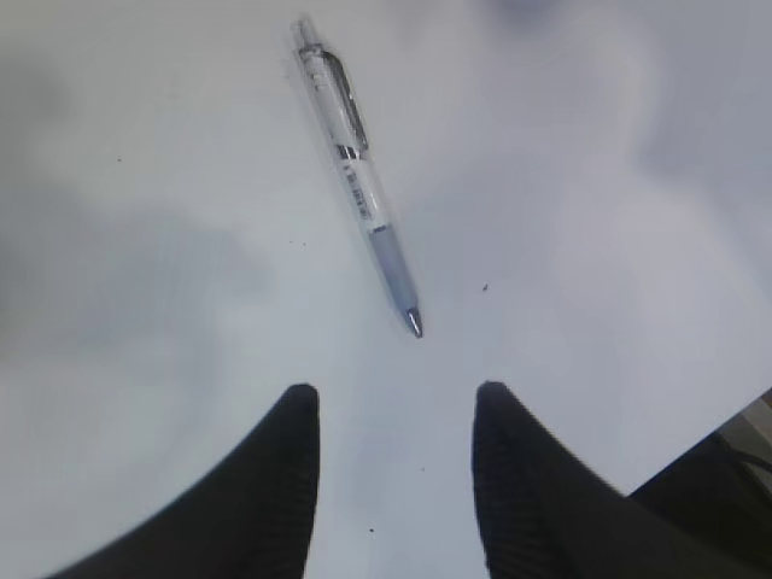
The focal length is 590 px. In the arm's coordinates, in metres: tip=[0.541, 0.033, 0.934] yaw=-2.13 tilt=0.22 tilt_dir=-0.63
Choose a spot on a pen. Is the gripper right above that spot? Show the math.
Pen: at (326, 79)
Where the gripper would land: (387, 287)
Gap right in the picture ≈ -0.027 m
Gap up in the picture ≈ 0.092 m
Picture right, in the arm's axes = (cos(yaw), sin(yaw)) = (cos(-2.13), sin(-2.13)) = (-0.531, -0.848)
Picture up, in the arm's axes = (-sin(yaw), cos(yaw)) = (0.848, -0.531)
Move = gap right * picture right + gap up * picture up = -0.027 * (-0.531, -0.848) + 0.092 * (0.848, -0.531) = (0.092, -0.026) m
Target = tip + move = (0.541, 0.033) + (0.092, -0.026) = (0.633, 0.007) m
Distance to move = sqrt(0.092^2 + (-0.026)^2) = 0.096 m
Lined up (within 0.02 m)? 0.096 >= 0.02, so no
